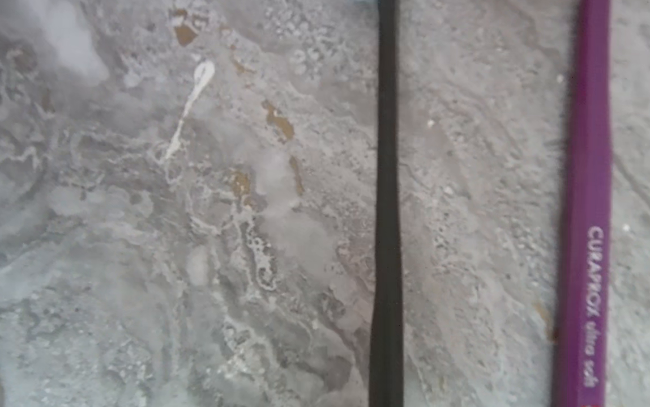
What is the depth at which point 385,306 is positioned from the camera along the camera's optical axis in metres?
0.109

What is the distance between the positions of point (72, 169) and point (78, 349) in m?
0.049

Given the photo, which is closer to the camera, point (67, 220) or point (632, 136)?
point (632, 136)

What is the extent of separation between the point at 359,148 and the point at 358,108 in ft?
0.034

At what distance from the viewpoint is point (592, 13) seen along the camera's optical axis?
0.330 ft

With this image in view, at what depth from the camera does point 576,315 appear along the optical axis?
0.096 meters

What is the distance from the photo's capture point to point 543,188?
10.4 cm

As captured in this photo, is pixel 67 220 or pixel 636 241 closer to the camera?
pixel 636 241

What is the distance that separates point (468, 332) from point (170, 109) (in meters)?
0.104

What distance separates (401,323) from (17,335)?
0.112m

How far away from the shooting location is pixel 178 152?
0.387ft

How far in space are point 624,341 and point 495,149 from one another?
68mm

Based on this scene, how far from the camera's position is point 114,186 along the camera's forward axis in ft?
0.393

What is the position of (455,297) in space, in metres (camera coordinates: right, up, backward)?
(0.039, -0.026, -0.107)

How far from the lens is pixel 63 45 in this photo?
122 mm

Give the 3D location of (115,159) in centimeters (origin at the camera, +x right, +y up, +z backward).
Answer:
(-5.7, 1.0, -12.0)

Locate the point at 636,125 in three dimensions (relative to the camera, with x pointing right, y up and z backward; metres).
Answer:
(0.091, 0.022, -0.101)

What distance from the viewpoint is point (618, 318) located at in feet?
0.329

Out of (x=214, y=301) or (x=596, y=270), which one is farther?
(x=214, y=301)

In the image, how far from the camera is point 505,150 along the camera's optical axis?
0.106m

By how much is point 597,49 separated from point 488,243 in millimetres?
58
